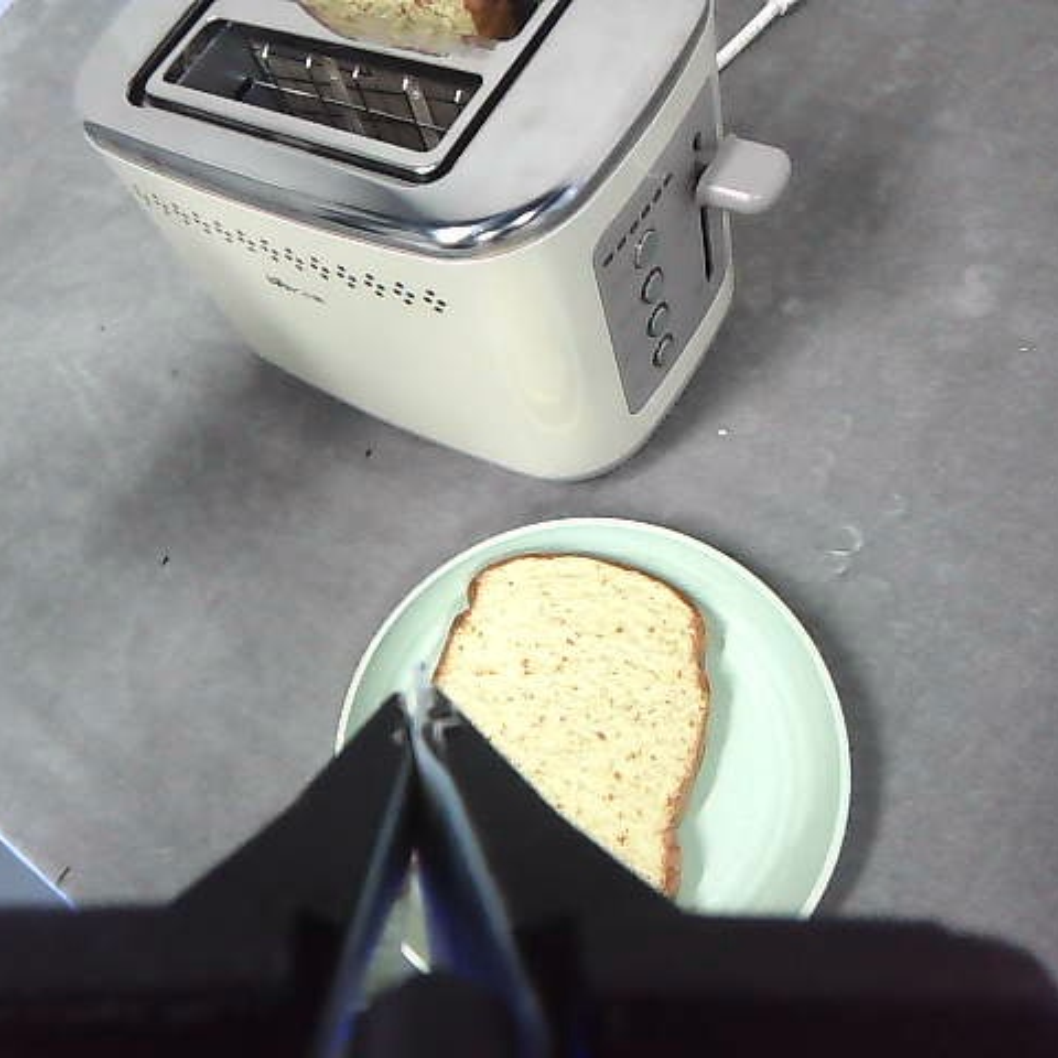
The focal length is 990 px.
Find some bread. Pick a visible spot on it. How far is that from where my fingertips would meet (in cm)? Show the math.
Where the fingertips would meet: at (417, 717), depth ≈ 13.4 cm
Bread: at (574, 651), depth ≈ 40.9 cm
Forward = object depth − fingertip depth = 40.9 − 13.4 = 27.5 cm
Right of the fingertips ≈ 6.4 cm
Down from the fingertips ≈ 2.6 cm
Total distance = √(forward² + right² + down²) = √(27.5² + 6.4² + 2.6²) = 28.4 cm
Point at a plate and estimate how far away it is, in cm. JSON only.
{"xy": [765, 816], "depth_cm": 37.7}
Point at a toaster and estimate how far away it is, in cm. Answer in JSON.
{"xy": [461, 232], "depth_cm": 32.0}
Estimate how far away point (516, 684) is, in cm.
41.0
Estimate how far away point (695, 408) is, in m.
0.467
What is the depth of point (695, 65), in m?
0.337
